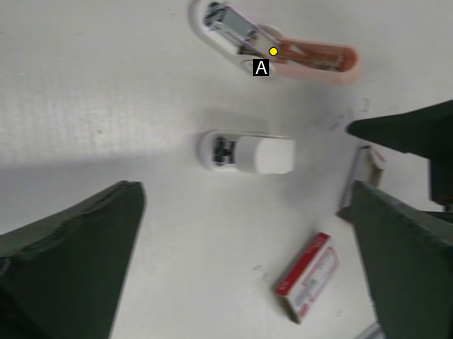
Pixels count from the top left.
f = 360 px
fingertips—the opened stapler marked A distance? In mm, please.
125

